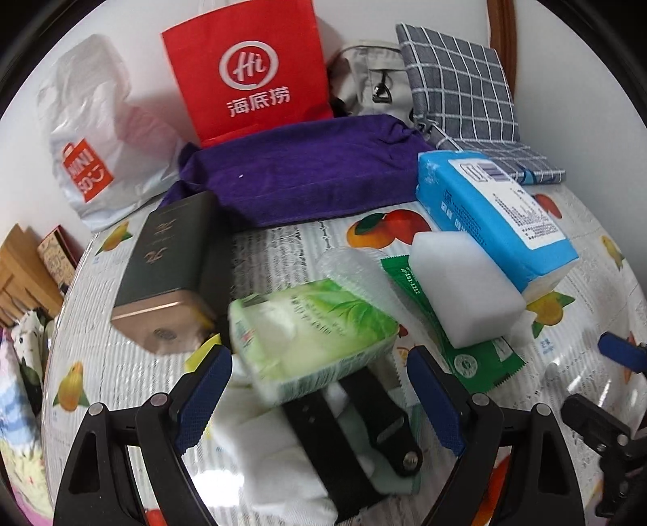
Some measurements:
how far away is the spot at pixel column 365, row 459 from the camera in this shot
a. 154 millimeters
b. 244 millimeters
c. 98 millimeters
c. 98 millimeters
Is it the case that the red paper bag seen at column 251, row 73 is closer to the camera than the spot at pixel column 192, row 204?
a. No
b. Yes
a. No
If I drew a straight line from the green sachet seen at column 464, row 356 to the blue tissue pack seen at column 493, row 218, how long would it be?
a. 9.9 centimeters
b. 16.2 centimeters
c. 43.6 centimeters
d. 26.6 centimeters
a. 9.9 centimeters
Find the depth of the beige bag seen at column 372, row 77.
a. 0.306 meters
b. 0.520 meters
a. 0.306 meters
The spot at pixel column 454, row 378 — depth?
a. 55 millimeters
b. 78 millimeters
b. 78 millimeters
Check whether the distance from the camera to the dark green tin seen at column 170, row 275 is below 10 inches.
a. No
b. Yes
b. Yes
